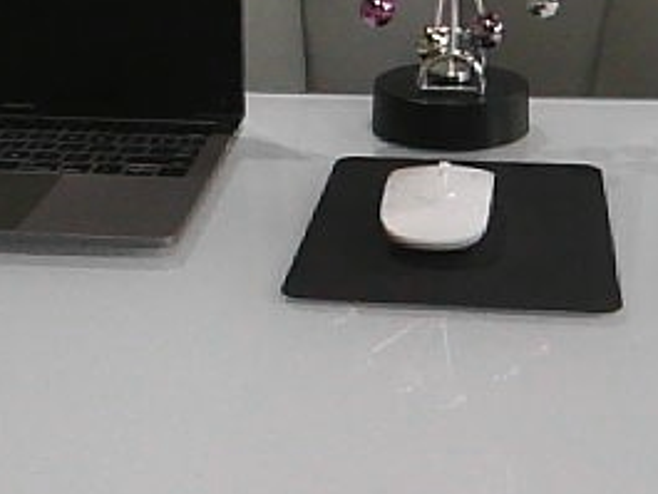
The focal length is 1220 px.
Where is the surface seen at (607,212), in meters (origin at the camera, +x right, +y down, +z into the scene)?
(0.157, -0.019, 0.690)

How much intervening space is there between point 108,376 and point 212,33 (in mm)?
348

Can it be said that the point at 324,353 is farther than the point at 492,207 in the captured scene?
No

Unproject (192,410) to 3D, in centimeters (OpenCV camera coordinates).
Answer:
(-5.5, 6.7, 49.4)

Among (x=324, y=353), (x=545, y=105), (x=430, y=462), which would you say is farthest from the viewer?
(x=545, y=105)

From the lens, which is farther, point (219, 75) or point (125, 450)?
point (219, 75)

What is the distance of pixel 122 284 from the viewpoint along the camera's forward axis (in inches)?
23.89

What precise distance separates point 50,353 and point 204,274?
10.4 centimetres

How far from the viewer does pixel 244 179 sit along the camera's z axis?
2.442ft

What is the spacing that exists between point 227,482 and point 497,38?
459 mm

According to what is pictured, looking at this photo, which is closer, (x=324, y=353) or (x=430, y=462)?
(x=430, y=462)

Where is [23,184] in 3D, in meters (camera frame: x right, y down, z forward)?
(-0.174, -0.035, 0.708)

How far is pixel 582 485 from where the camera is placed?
0.44 metres

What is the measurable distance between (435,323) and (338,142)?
10.63 inches

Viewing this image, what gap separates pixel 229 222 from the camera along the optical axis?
26.85 inches

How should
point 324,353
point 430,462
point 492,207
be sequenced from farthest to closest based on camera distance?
point 492,207
point 324,353
point 430,462

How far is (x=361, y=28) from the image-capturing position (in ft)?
3.54

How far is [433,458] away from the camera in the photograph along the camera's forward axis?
18.02 inches

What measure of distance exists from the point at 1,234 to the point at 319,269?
6.61 inches

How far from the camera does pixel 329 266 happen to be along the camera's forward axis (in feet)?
2.04

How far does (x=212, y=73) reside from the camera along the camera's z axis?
817 mm

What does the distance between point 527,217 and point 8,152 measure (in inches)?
12.59

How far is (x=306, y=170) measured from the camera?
76.3 cm
